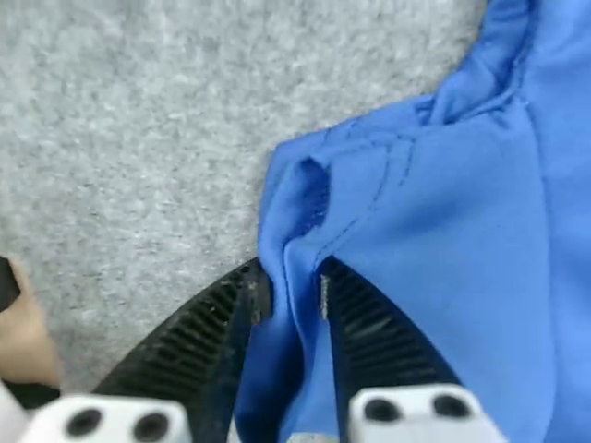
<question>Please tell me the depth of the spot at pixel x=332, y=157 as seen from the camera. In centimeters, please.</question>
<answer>about 10.0 centimeters</answer>
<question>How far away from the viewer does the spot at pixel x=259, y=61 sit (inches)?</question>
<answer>about 3.8 inches</answer>
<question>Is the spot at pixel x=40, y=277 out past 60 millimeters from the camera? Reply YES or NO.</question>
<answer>YES</answer>
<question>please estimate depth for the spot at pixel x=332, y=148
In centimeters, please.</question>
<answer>about 10.0 centimeters</answer>
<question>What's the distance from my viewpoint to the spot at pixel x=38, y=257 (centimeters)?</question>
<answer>about 11.7 centimeters</answer>
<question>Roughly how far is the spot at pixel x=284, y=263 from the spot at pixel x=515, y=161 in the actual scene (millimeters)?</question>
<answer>about 62 millimeters</answer>
